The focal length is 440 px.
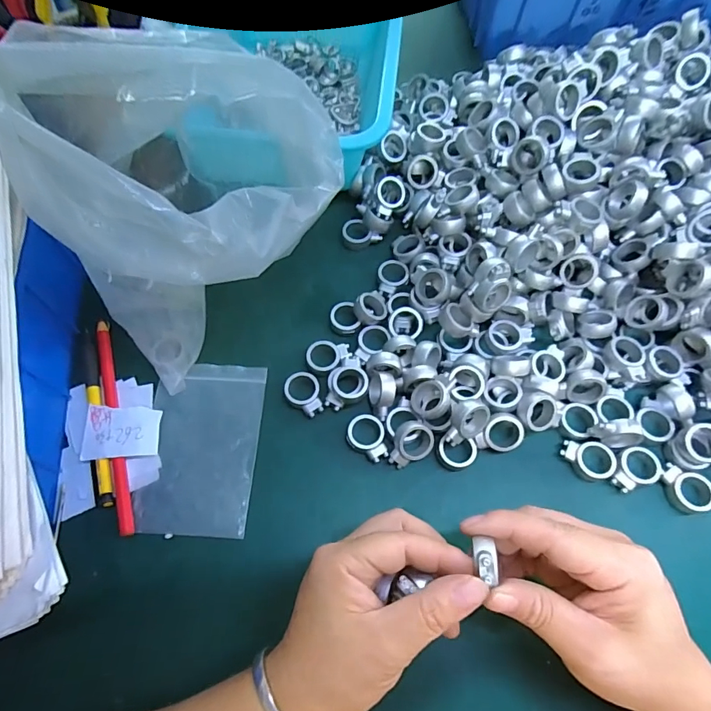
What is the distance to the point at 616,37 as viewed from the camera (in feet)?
1.259

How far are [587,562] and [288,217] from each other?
0.245 metres

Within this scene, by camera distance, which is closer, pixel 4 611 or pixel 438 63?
pixel 4 611

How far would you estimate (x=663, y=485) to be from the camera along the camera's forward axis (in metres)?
0.299

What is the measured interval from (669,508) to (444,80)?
1.435ft

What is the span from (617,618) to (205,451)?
252 mm

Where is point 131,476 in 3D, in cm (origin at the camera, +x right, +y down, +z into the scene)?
(-15.4, 8.3, 28.6)

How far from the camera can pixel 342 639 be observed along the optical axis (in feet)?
0.600

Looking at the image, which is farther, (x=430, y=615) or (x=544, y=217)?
(x=544, y=217)

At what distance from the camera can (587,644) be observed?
194mm

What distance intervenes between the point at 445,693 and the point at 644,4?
2.112 feet

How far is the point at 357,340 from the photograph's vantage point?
0.337 metres

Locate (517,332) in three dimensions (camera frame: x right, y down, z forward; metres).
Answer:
(0.120, -0.015, 0.333)

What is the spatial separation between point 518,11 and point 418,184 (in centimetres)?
22.7

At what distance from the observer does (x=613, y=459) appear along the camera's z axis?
0.299 meters

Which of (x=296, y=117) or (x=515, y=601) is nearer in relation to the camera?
(x=515, y=601)

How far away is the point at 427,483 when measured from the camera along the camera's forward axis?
296 millimetres

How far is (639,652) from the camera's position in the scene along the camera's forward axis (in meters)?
0.188

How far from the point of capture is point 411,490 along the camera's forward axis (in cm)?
29.4

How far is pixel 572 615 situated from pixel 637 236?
285 mm

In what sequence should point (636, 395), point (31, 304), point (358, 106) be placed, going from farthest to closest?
1. point (358, 106)
2. point (636, 395)
3. point (31, 304)

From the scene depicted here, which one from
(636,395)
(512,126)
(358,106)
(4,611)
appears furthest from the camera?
(358,106)

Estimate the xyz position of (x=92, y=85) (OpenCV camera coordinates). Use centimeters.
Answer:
(-13.8, -14.0, 23.5)
